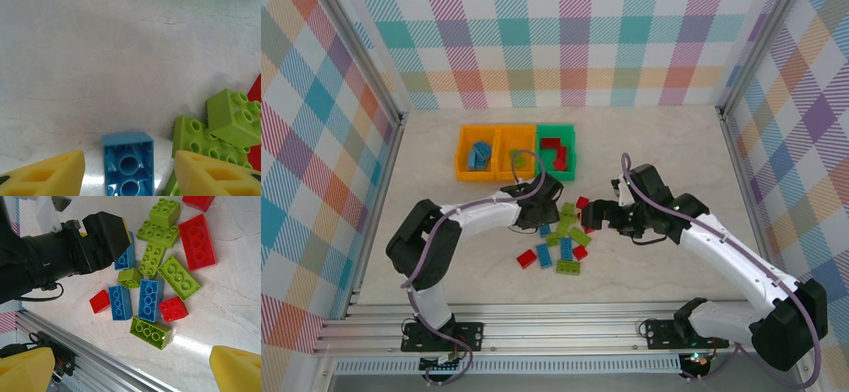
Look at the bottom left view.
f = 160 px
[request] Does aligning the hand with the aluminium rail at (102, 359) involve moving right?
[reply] Nope.
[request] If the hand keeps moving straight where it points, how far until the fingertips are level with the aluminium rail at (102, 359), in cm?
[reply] It's 19.7 centimetres.
